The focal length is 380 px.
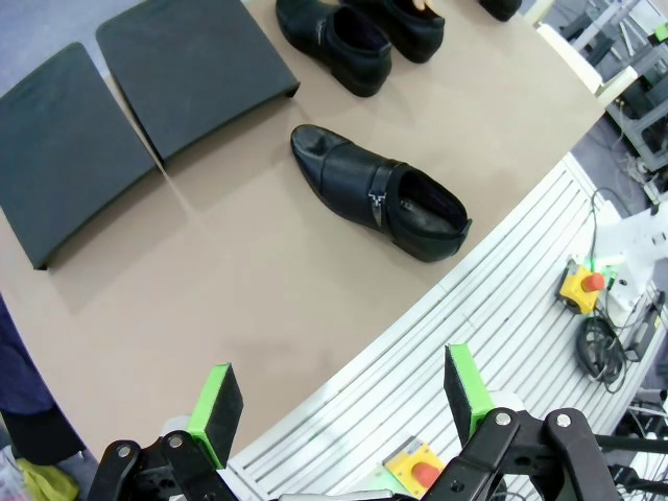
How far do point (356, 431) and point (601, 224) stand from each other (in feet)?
2.401

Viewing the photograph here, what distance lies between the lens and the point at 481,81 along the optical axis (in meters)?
0.634

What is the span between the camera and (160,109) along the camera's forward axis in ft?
1.412

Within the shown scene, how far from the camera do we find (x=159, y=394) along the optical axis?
1.402ft

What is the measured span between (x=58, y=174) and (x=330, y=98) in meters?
0.414

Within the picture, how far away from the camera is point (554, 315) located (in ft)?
2.311

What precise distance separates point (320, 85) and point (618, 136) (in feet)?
7.820

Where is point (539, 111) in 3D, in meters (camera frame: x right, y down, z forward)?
(0.408, -0.292, 0.647)

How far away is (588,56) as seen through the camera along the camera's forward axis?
2.073 meters

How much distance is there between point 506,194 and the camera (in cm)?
58.2

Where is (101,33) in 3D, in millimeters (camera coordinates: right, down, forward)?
(-332, -316, 399)

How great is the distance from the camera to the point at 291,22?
536 mm

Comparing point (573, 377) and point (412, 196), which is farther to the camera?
point (573, 377)

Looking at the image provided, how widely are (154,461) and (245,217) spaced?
0.430 m

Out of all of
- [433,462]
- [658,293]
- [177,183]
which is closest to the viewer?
[177,183]

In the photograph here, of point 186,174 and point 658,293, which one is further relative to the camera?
point 658,293

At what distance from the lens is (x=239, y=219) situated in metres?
0.497

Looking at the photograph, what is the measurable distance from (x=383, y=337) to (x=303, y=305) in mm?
208

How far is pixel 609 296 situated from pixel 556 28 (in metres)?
2.379

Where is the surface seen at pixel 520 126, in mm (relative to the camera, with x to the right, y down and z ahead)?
(346, -243, 625)

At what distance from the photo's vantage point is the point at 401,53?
61.2 centimetres

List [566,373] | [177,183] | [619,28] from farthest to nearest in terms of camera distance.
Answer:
[619,28] → [566,373] → [177,183]
